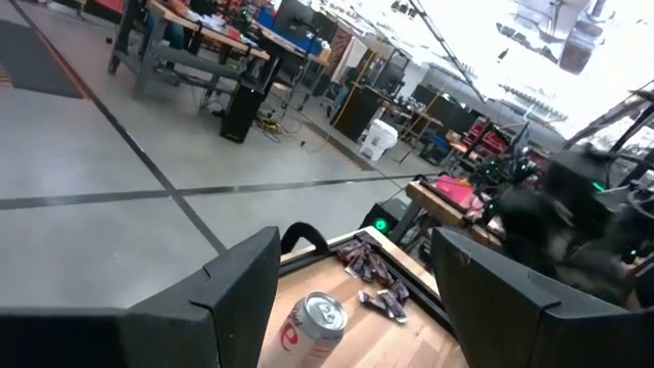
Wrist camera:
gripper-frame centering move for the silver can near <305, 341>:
left 4 centimeters, then down 22 centimeters
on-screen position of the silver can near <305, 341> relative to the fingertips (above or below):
below
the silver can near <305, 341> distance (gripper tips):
29 centimeters
